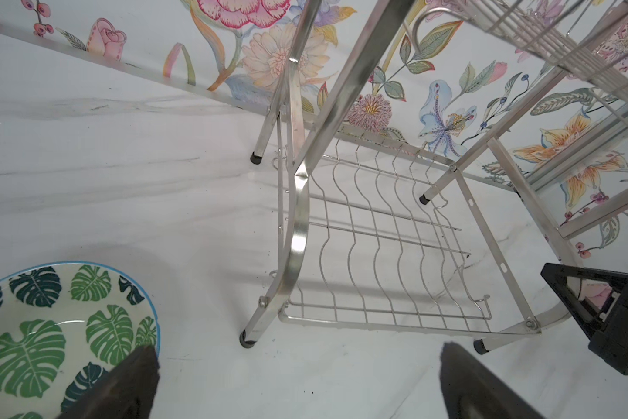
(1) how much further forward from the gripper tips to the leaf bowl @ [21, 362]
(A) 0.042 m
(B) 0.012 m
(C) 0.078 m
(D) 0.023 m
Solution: C
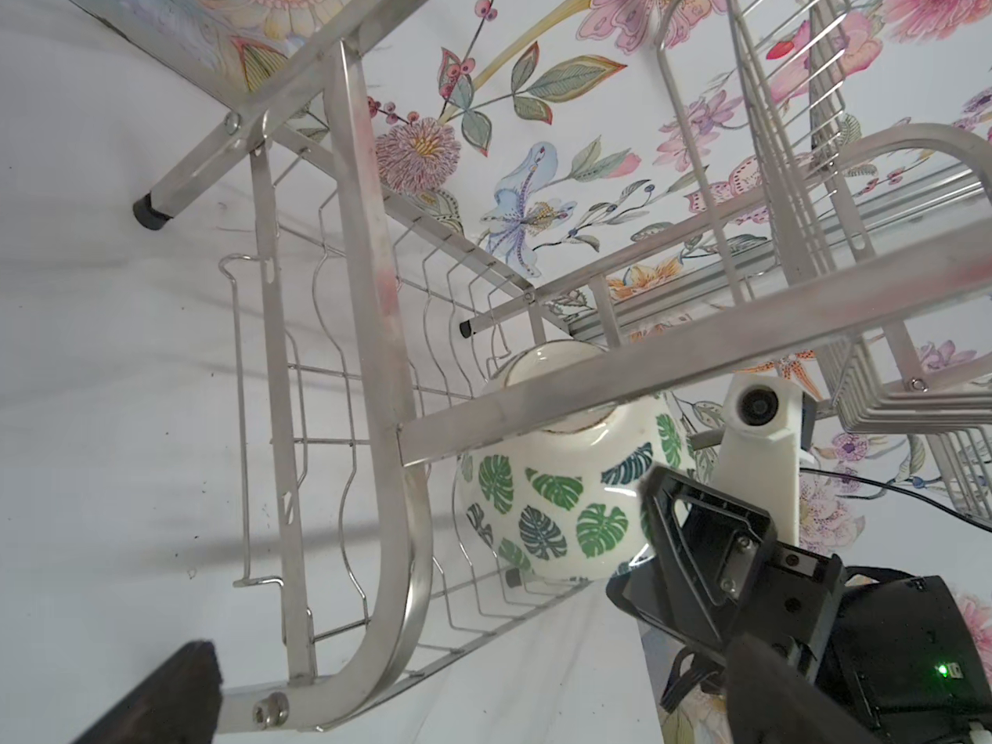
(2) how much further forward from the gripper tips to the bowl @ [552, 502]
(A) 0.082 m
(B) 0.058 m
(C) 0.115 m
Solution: C
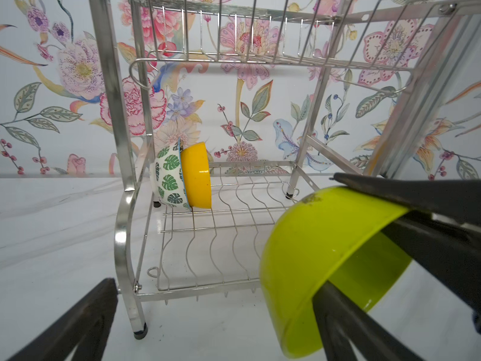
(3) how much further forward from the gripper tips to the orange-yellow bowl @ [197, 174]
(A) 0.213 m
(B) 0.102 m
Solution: A
